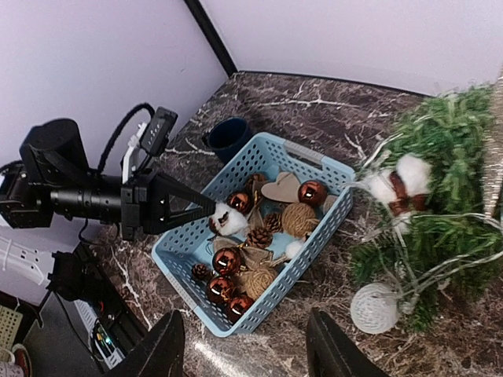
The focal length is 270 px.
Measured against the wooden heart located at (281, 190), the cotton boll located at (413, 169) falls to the right in the image.
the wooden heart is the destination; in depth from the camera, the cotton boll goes farther
